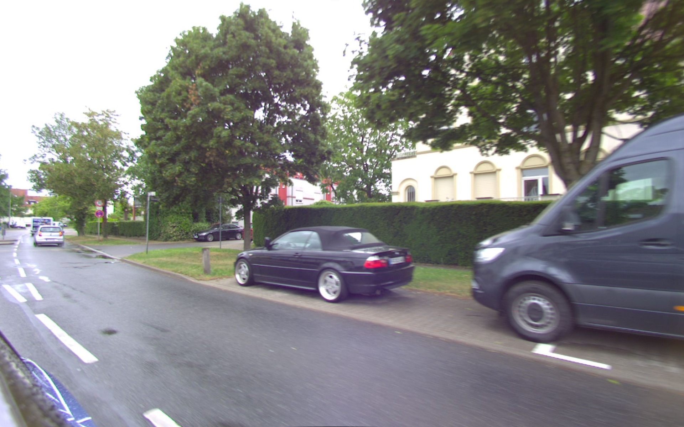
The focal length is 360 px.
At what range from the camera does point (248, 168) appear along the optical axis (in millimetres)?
13206

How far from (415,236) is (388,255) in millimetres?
8028

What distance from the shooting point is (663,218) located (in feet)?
11.7

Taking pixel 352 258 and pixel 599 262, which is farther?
pixel 352 258

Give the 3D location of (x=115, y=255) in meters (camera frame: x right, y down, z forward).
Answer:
(-10.56, 2.01, 17.00)

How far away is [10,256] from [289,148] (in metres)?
13.3

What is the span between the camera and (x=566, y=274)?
4030mm

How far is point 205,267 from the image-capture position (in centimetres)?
1060

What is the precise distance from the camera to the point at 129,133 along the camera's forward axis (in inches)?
1215

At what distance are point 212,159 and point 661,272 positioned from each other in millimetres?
12568

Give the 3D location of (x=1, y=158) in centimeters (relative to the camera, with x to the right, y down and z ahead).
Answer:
(-5785, -909, 6138)

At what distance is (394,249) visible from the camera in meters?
6.41

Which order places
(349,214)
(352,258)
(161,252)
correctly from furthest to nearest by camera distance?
(161,252), (349,214), (352,258)

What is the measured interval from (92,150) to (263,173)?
27.2 metres

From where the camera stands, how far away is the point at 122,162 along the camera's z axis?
108 ft

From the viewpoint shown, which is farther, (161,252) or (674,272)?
(161,252)

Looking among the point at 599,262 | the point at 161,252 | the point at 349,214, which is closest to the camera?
the point at 599,262

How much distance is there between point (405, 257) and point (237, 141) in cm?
776

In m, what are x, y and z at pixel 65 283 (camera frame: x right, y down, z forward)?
(-6.53, 1.67, 8.56)

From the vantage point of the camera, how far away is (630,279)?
3.71 m

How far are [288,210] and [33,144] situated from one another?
29153mm

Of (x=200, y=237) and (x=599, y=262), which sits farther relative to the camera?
(x=200, y=237)

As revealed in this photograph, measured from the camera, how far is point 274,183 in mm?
13968
